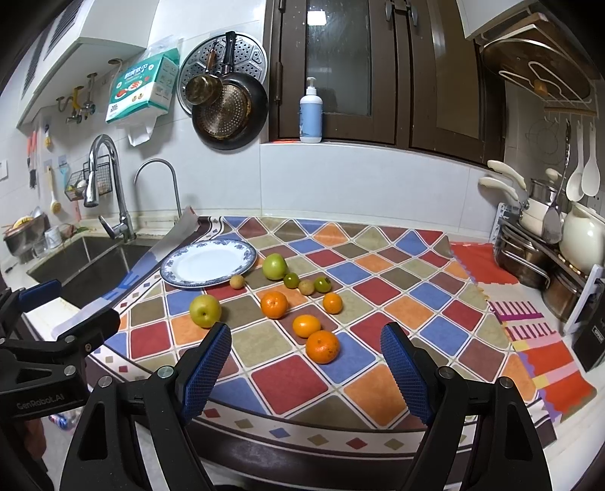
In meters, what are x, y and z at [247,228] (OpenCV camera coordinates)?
(-0.164, -0.087, 0.640)

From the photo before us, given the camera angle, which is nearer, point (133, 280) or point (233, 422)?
point (233, 422)

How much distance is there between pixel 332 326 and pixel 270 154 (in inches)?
18.38

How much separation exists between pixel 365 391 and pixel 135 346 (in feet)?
1.05

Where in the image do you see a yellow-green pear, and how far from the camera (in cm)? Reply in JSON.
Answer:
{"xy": [205, 311], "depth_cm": 29.8}

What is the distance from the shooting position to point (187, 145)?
57.6cm

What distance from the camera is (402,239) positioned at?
1.894 ft

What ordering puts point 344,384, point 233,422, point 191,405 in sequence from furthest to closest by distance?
1. point 344,384
2. point 233,422
3. point 191,405

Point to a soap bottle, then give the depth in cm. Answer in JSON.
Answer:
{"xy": [311, 113], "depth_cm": 51.0}

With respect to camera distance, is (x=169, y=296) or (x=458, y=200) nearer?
(x=169, y=296)

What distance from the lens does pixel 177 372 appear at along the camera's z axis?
7.2 cm

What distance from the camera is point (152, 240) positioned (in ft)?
2.11

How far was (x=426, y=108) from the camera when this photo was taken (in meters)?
0.50

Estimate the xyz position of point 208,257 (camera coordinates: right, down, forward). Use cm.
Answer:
(-22.4, -0.5, 50.6)

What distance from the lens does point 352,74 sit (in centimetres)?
49.8

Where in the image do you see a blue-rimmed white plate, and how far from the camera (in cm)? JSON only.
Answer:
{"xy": [208, 263], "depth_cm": 48.0}

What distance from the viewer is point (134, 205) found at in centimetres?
69.5

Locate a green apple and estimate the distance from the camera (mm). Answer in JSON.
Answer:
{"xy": [275, 266], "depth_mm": 414}

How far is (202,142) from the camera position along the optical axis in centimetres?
56.9

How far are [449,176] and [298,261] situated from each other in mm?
471

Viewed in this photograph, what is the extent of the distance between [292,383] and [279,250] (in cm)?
35.1

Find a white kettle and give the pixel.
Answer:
(582, 234)
